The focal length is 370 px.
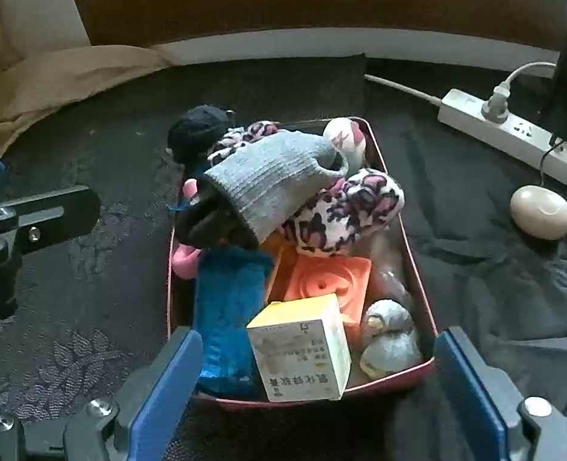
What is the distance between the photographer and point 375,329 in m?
0.225

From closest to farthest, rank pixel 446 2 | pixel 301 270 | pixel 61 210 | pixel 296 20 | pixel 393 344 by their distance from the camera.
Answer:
pixel 61 210 → pixel 393 344 → pixel 301 270 → pixel 446 2 → pixel 296 20

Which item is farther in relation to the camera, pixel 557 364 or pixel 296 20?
pixel 296 20

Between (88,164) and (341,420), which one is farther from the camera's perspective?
(88,164)

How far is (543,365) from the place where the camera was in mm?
231

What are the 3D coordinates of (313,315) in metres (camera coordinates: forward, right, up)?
(0.192, 0.015, -0.045)

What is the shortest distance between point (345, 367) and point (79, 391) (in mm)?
240

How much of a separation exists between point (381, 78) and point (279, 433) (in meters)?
0.459

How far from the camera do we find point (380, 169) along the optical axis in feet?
1.009

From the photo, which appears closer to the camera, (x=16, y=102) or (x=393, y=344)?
(x=393, y=344)

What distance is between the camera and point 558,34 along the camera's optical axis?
0.396 meters

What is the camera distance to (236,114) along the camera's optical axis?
18.21 inches

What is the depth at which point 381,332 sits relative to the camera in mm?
227

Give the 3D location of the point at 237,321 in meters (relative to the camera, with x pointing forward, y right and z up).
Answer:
(0.221, -0.029, -0.055)

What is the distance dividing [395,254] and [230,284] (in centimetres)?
12.2

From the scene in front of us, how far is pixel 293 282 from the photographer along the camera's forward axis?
0.822 feet

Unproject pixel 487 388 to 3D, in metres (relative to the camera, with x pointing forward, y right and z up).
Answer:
(0.078, 0.051, -0.040)

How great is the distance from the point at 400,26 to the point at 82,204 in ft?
1.676

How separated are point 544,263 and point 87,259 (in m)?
0.460

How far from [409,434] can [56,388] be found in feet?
1.009

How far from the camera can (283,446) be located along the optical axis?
0.768 ft

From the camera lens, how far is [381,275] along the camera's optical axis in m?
0.252

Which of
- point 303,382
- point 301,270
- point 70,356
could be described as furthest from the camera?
point 70,356
